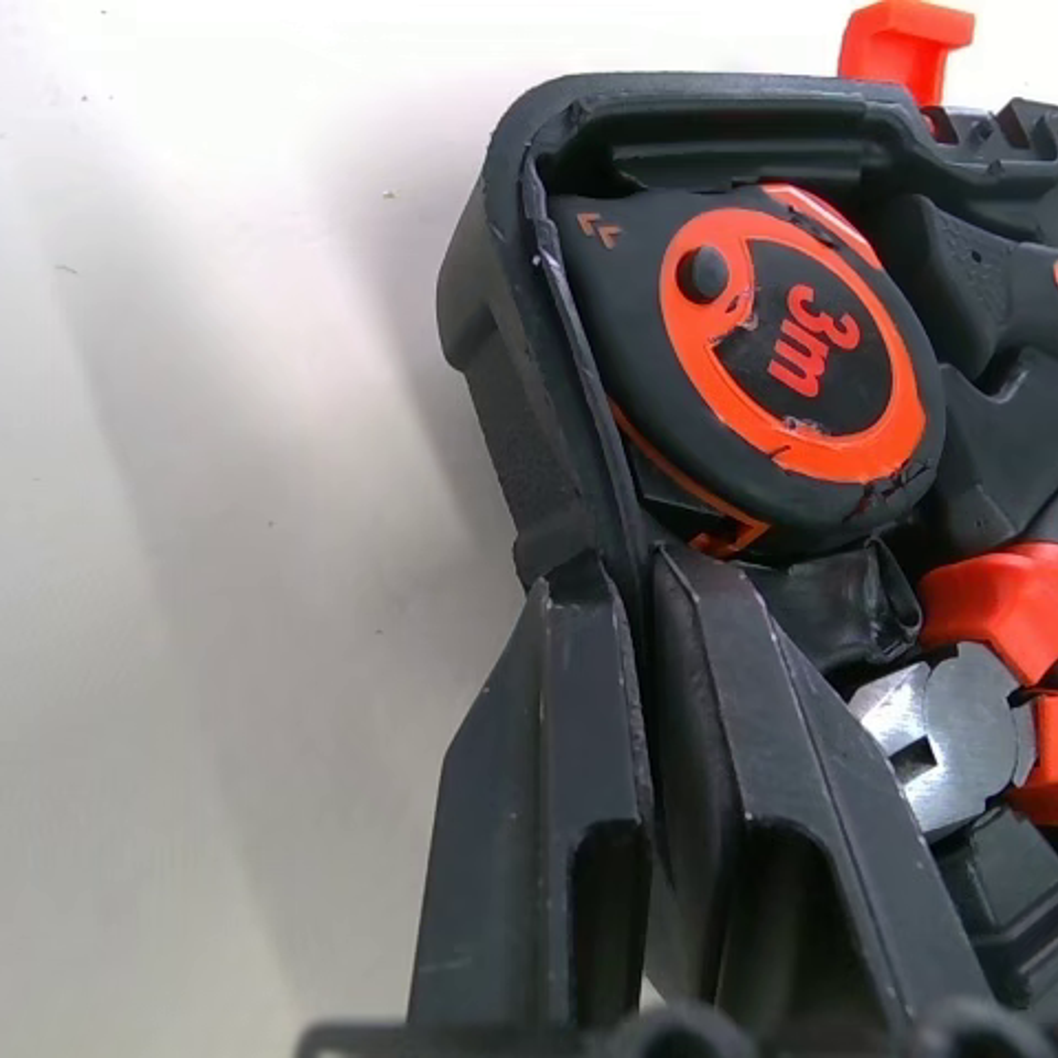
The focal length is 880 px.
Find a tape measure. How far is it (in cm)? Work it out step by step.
Position in the image: (768, 364)
Opposite edges: (707, 195), (830, 544)
Size in pixels = √((830 - 707)² + (544 - 195)²) = 370 px
Physical size ≈ 5.2 cm
Distance = focal length · physical size / size in pixels = 880 · 5.2 / 370 = 12.4 cm
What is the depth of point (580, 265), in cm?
10.6
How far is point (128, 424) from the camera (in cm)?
11.8
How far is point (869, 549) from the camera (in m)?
0.123
